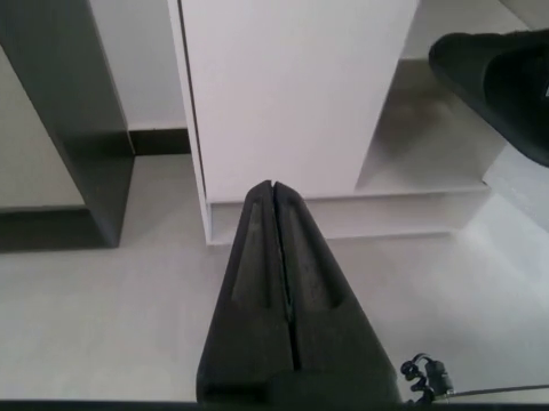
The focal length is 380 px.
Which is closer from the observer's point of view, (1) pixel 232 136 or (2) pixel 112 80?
(1) pixel 232 136

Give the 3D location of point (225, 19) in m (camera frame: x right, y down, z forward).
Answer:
(-0.053, -0.199, 0.399)

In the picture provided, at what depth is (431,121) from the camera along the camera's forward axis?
752mm

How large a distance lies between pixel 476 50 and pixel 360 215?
384mm

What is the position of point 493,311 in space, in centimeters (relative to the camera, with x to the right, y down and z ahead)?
(38.3, 18.7, 68.8)

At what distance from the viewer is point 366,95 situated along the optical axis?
49.7 cm

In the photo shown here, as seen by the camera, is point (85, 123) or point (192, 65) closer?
point (192, 65)

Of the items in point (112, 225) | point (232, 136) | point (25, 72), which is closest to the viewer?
point (25, 72)

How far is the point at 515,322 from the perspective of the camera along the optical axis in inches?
26.77

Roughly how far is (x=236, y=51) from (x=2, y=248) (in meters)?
0.591

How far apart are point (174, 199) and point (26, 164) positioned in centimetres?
31.2

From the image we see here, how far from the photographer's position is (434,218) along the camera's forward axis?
765mm

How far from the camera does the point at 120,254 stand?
0.696 metres

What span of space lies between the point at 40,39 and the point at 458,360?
775mm

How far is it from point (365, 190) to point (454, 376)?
328 mm

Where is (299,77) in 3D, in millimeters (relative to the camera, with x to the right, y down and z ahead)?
(29, -157, 462)

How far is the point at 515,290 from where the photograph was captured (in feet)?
2.350

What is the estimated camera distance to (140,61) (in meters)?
0.693

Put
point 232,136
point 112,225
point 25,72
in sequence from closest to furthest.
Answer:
point 25,72 → point 232,136 → point 112,225

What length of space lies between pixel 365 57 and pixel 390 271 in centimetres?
41.4

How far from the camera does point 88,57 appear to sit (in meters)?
0.599

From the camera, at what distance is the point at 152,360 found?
586 millimetres

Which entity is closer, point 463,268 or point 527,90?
point 527,90
